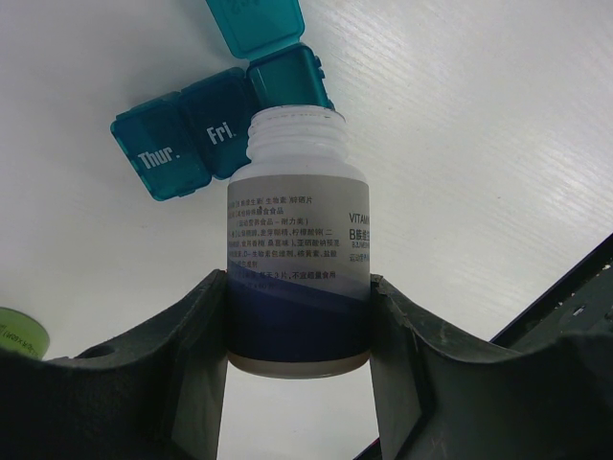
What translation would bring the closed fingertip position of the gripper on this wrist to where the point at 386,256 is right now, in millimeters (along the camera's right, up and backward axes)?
(50, 4, -74)

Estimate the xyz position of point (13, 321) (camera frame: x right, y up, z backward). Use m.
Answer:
(-0.172, -0.052, -0.217)

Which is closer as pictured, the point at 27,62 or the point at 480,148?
the point at 27,62

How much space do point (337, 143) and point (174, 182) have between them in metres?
0.078

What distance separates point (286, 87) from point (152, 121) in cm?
5.5

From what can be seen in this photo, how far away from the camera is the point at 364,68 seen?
0.165 metres

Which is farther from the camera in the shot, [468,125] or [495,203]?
[495,203]

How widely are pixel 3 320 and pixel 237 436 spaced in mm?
198

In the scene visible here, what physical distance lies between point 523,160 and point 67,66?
0.219m

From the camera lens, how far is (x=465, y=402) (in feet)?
0.185

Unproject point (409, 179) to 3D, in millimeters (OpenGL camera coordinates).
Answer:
(53, 27, -196)

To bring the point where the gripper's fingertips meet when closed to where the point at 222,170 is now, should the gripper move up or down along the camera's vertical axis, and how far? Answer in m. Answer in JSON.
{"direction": "up", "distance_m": 0.045}

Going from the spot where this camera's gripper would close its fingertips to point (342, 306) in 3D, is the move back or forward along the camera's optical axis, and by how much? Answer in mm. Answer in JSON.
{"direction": "back", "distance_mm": 36}

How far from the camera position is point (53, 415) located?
1.81 inches

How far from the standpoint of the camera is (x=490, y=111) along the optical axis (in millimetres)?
180

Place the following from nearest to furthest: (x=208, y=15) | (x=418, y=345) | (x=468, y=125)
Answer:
(x=418, y=345)
(x=208, y=15)
(x=468, y=125)

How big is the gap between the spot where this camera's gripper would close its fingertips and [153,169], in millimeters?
77

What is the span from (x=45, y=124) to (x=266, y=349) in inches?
5.71

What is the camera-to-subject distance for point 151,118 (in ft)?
0.486

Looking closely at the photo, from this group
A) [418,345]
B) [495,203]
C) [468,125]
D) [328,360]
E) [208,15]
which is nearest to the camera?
[418,345]

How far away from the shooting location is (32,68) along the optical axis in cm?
15.4

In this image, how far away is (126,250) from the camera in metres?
0.206

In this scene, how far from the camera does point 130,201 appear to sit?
0.191m

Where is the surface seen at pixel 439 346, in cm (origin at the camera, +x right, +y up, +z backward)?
(2.6, -2.3, -7.4)

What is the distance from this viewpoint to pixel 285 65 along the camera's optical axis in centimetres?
14.3

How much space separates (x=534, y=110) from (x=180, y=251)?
19.6 centimetres

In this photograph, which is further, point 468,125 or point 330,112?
point 468,125
